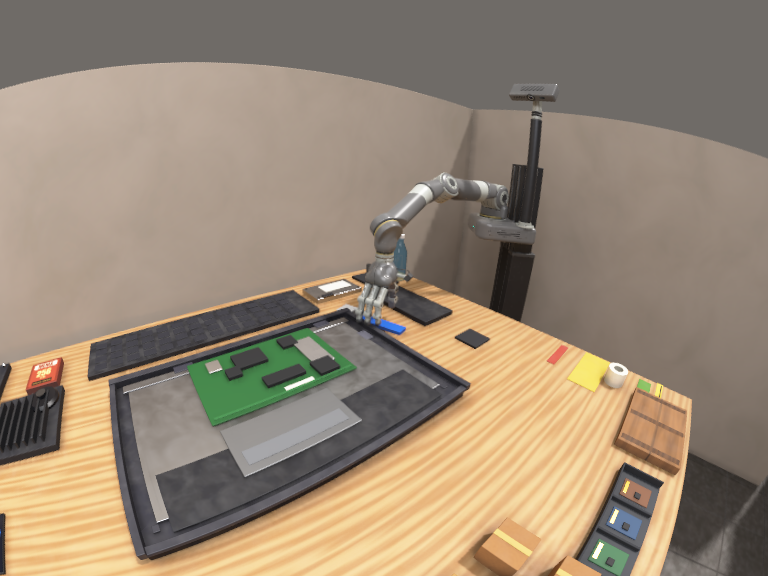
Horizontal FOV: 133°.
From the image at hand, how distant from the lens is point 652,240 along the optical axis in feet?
4.369

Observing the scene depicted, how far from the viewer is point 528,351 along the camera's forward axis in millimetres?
1028

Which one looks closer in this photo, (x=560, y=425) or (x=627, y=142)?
(x=560, y=425)

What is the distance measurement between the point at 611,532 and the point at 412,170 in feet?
5.941

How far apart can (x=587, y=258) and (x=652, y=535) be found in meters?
1.580

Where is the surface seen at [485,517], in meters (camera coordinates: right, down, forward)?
(0.186, 0.421, 0.487)

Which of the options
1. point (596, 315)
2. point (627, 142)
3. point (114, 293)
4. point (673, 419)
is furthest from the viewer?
point (596, 315)

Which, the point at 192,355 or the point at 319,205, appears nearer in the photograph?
the point at 192,355

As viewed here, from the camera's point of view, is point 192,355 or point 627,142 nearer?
point 192,355

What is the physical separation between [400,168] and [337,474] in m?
1.550

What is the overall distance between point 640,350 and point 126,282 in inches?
99.18

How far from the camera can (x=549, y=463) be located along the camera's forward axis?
1.953ft

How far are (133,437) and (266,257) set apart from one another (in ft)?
3.175

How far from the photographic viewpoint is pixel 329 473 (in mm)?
540

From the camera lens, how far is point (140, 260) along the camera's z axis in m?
1.006

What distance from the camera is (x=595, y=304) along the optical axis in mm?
1665

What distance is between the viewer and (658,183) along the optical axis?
1.233 m

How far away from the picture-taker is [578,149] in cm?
152.9

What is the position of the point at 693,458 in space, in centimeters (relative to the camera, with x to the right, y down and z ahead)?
(186.9, 103.0, 117.7)

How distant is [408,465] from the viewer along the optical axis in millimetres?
610

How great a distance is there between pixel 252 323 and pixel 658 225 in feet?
6.380

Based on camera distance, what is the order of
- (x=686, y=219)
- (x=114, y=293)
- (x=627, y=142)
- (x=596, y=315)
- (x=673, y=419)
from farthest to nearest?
(x=596, y=315)
(x=627, y=142)
(x=686, y=219)
(x=114, y=293)
(x=673, y=419)

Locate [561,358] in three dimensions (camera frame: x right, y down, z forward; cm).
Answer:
(59.6, 23.7, 98.7)
